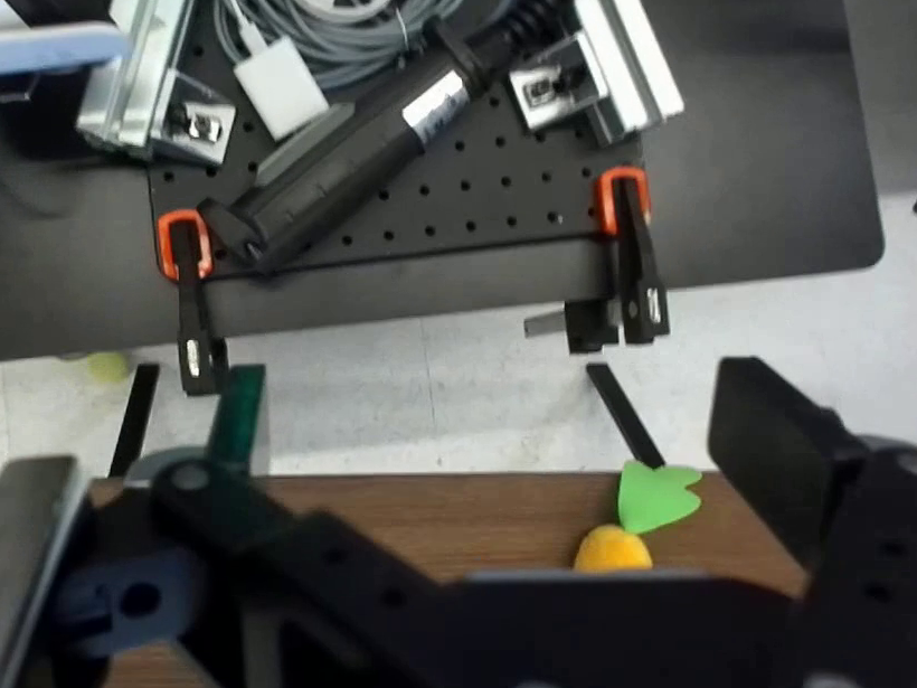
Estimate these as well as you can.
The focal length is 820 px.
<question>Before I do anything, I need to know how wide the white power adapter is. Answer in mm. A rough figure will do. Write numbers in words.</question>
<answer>thirty-eight millimetres</answer>
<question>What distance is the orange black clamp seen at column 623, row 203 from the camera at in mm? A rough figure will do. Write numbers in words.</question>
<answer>five hundred eight millimetres</answer>
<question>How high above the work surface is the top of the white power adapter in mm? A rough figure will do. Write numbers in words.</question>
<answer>thirty-eight millimetres</answer>
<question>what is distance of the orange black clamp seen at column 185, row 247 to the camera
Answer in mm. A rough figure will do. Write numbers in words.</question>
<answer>four hundred ninety-two millimetres</answer>
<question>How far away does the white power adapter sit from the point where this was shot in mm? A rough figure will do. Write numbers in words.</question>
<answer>four hundred eighty-nine millimetres</answer>
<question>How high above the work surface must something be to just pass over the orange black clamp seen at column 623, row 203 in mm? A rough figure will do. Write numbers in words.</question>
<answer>forty-four millimetres</answer>
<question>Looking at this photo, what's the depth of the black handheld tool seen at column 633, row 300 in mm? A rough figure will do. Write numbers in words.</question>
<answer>five hundred four millimetres</answer>
